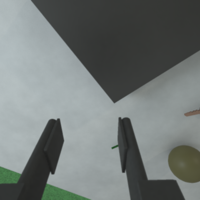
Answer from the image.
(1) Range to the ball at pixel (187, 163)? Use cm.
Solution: 23 cm
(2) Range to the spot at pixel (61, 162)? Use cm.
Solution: 31 cm
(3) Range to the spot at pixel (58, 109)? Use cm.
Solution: 24 cm
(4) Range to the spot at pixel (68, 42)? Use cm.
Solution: 15 cm
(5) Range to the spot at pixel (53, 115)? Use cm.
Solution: 25 cm
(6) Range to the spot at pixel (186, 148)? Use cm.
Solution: 25 cm
